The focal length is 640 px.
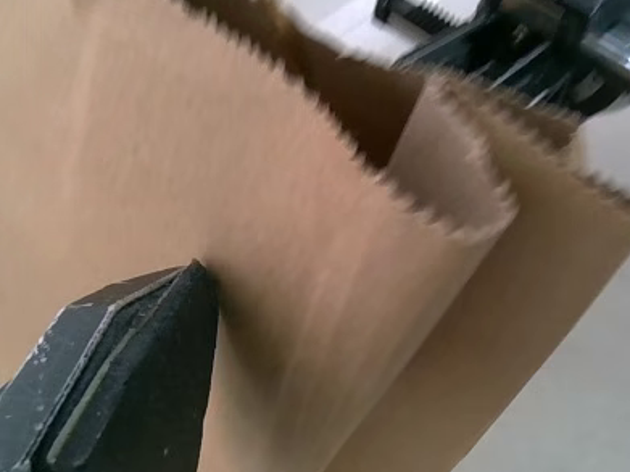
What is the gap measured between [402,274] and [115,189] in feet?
0.195

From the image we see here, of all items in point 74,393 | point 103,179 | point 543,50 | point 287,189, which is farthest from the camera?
point 543,50

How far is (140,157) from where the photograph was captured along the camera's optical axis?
10.4 centimetres

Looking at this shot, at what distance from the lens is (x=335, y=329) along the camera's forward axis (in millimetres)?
81

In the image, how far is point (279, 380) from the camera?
0.091m

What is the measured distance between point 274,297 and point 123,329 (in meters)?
0.023

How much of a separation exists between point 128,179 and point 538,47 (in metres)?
0.114

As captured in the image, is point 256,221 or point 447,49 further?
point 447,49

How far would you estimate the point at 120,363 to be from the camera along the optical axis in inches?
2.66

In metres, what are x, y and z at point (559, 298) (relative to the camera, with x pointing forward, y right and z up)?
(0.095, 0.037, -0.010)

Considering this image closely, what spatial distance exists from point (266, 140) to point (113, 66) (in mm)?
34

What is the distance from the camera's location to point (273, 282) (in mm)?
88

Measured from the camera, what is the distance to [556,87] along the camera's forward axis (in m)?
0.169

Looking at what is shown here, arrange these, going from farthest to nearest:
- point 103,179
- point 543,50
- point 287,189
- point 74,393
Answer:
point 543,50
point 103,179
point 287,189
point 74,393

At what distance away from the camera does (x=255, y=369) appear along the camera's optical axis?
0.094 meters

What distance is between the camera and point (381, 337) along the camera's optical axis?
79 mm

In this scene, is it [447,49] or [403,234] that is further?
[447,49]

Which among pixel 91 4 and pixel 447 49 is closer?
pixel 91 4

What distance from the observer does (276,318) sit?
89 mm

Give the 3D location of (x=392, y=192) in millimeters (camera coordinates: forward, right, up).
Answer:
(71, 9, 5)

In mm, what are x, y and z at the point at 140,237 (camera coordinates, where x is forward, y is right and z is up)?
(109, -29, 0)

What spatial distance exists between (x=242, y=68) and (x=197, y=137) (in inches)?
0.55

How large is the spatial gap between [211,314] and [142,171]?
0.028 m
